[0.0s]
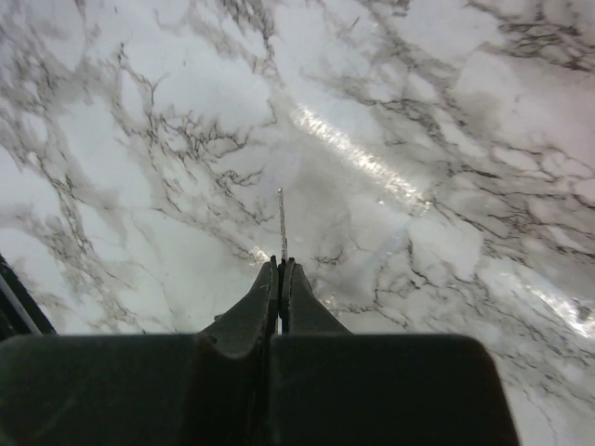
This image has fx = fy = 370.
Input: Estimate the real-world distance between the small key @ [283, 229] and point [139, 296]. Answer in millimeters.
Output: 129
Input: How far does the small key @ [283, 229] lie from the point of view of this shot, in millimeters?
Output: 238
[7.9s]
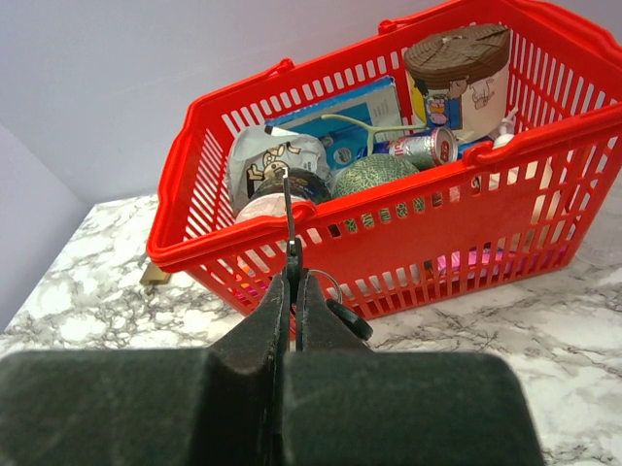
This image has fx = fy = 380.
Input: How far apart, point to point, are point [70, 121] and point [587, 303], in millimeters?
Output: 948
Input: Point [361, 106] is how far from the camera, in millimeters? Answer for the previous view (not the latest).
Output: 229
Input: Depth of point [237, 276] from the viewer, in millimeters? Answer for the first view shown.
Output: 251
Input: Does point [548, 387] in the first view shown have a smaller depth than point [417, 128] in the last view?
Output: Yes
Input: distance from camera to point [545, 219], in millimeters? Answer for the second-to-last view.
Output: 193
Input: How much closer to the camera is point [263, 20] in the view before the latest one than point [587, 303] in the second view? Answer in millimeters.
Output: 168
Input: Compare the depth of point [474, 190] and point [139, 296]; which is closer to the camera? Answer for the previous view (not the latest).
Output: point [474, 190]
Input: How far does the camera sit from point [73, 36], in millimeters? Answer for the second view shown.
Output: 647
